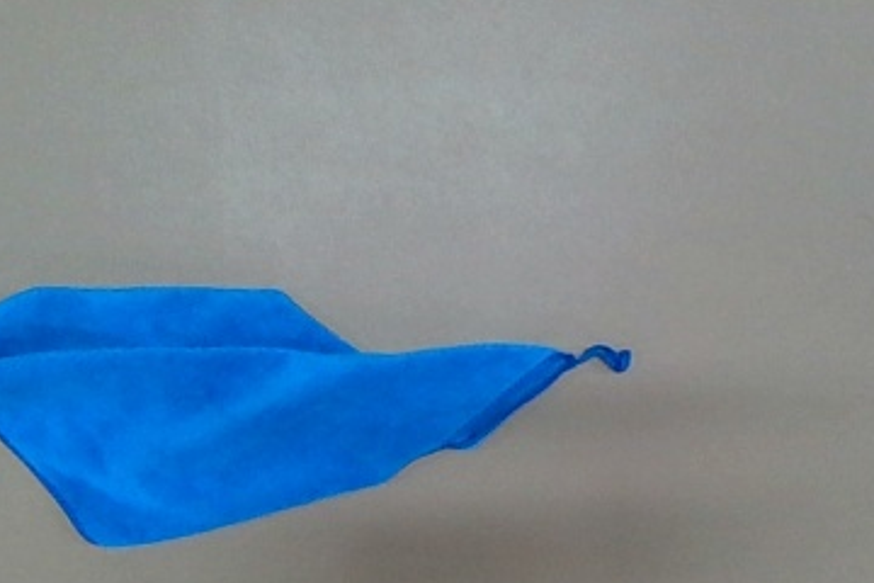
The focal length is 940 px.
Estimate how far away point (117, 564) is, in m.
0.56
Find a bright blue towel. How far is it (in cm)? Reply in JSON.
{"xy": [173, 409], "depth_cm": 54.7}
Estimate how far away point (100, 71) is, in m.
0.52
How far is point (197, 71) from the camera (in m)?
0.53
